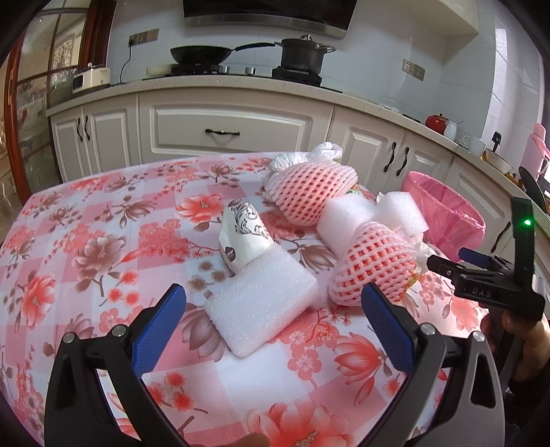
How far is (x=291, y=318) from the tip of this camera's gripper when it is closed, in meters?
0.047

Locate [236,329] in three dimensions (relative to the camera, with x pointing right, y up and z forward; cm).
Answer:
(-2.7, -7.5, 14.1)

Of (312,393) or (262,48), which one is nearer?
(312,393)

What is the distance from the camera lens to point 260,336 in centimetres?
14.3

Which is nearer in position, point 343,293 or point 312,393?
point 312,393

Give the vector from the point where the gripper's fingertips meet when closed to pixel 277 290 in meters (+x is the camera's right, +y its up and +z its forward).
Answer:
(0.003, -0.013, 0.021)

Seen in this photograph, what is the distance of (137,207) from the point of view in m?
0.276

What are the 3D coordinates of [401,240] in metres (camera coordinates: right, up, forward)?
(0.127, -0.014, 0.183)

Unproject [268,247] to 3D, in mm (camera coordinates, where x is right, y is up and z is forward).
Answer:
(-4, -18, 179)

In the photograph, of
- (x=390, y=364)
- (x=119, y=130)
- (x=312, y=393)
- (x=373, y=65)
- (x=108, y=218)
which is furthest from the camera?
(x=373, y=65)

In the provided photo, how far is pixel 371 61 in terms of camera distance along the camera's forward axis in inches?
34.49

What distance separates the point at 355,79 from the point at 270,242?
127.8cm

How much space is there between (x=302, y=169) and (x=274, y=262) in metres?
0.138

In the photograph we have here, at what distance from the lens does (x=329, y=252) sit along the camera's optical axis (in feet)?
0.866

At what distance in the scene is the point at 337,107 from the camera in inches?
24.08

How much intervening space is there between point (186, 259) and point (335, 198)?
0.189 meters

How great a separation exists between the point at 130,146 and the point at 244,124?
522 millimetres

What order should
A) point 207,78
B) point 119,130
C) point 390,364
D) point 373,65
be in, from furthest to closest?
1. point 373,65
2. point 119,130
3. point 207,78
4. point 390,364

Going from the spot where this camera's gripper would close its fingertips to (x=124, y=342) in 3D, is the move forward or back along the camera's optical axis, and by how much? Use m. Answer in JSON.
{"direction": "back", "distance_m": 0.072}

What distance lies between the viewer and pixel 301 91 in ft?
1.865

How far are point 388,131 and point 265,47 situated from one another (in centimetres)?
85.8

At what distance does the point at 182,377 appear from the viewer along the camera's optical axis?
12.3 cm

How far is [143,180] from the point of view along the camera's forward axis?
1.118ft

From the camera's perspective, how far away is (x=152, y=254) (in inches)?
8.44

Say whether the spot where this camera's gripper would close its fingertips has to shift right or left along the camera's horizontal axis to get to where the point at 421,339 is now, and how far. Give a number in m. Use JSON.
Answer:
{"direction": "right", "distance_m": 0.059}

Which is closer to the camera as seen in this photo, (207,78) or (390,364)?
(390,364)

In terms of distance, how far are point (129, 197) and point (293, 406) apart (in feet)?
1.196
